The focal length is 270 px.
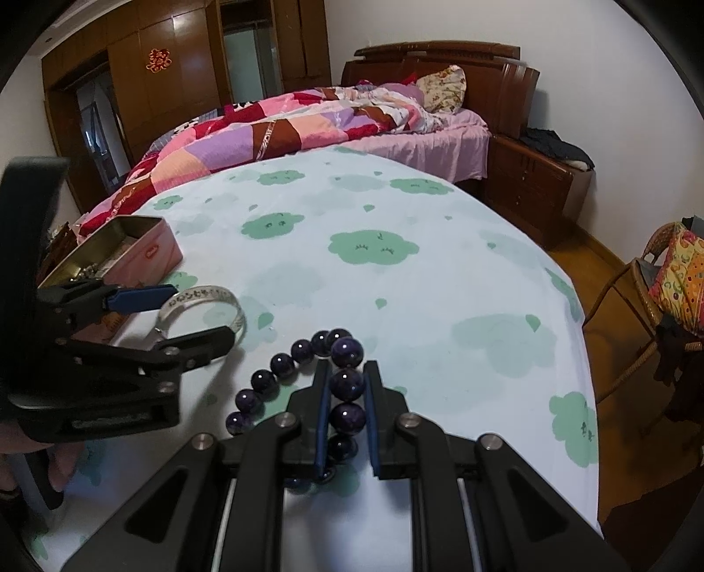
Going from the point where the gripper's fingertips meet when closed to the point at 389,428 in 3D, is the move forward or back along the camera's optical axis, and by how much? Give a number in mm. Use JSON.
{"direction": "back", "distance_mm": 56}

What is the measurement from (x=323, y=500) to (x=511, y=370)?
0.11 metres

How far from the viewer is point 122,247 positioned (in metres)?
0.27

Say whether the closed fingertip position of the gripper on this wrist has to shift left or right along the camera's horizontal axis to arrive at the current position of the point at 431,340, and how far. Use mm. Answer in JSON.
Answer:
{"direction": "right", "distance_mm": 48}

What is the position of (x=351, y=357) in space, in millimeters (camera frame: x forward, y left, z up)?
(110, -3, -24)

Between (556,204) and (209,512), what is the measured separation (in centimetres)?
146.8

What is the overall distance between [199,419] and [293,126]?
1.06 m

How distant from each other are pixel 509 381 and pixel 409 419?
0.08 meters

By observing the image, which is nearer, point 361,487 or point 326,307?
point 361,487

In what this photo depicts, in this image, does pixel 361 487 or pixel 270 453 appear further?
pixel 361 487

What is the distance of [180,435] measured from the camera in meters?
0.12

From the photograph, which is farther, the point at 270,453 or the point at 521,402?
the point at 521,402

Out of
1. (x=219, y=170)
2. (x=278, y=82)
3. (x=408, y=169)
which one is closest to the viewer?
(x=408, y=169)

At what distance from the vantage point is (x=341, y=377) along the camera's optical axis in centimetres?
10.2

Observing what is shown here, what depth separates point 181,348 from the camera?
118 mm

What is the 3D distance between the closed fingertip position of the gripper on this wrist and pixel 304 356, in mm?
25

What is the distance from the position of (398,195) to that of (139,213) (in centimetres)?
40.2

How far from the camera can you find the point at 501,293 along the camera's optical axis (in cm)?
15.8

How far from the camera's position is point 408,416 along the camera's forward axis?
0.248ft

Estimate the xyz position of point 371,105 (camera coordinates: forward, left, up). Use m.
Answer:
(1.070, -0.139, 0.957)

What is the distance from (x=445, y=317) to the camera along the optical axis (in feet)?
0.51

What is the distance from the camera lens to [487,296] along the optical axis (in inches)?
6.27

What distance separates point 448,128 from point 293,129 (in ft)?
2.61

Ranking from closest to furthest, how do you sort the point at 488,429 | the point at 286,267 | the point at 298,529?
the point at 298,529
the point at 488,429
the point at 286,267

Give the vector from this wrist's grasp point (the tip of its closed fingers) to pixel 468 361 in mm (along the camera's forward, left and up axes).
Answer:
(2, -66, 4)

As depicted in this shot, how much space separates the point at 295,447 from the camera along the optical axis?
0.223ft

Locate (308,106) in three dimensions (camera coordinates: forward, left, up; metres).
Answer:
(1.018, 0.164, 0.906)
